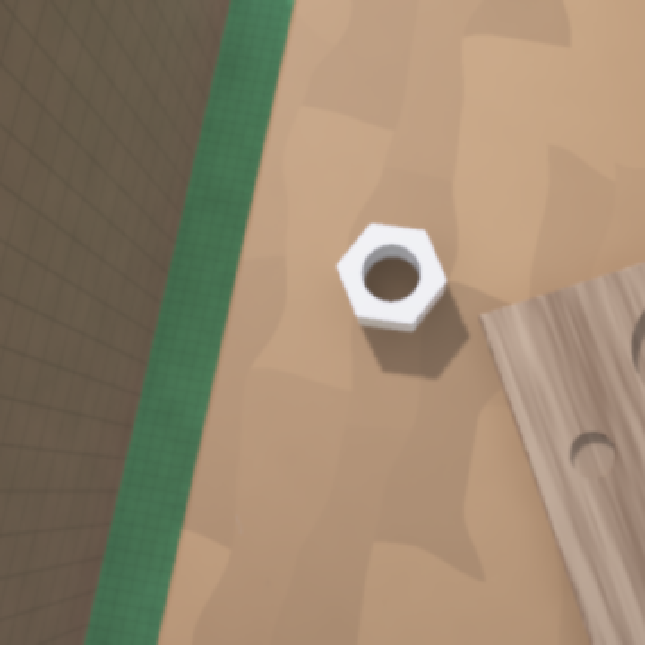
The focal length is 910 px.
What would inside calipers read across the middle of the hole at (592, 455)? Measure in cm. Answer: 1.9 cm
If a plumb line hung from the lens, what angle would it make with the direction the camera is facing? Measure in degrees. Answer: 12°
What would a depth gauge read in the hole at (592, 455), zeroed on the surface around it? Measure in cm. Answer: 0.4 cm
